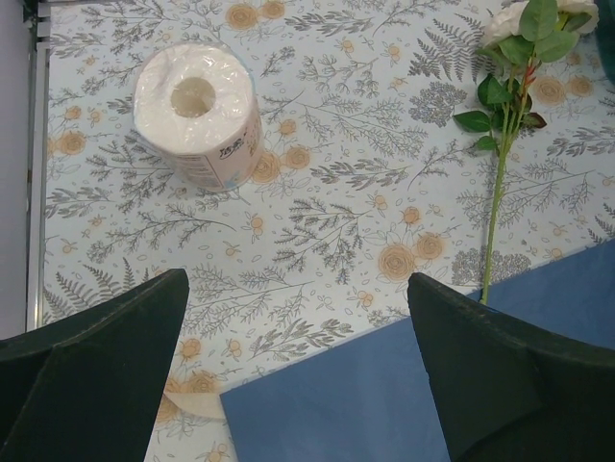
Measured against the claw, the paper roll near [195, 96] lies left.
From the look of it, the paper roll near [195, 96] is 0.334 m from the camera.
